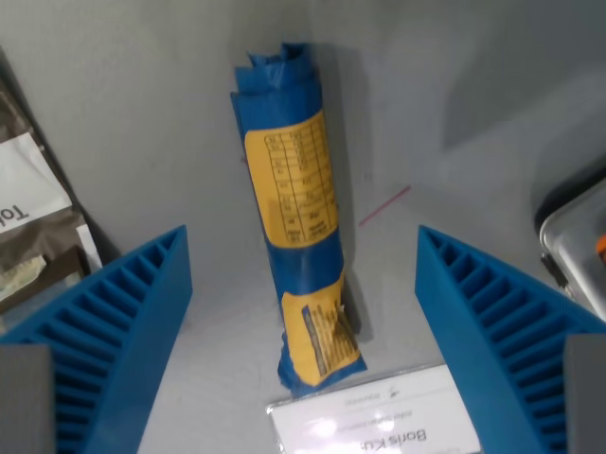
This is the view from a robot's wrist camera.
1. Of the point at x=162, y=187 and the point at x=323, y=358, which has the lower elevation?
point at x=162, y=187
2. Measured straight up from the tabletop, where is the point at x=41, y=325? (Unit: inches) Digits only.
6.0
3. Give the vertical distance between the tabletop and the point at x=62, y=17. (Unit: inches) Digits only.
0.0
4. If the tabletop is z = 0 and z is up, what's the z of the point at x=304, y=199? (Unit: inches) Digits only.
1.3
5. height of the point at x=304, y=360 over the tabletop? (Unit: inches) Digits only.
1.2
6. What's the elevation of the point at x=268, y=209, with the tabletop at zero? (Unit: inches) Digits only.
1.1
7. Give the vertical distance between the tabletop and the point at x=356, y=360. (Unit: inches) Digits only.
0.8
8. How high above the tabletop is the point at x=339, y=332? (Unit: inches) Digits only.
1.1
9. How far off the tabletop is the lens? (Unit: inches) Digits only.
9.6
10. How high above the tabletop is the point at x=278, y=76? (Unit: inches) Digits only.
1.3
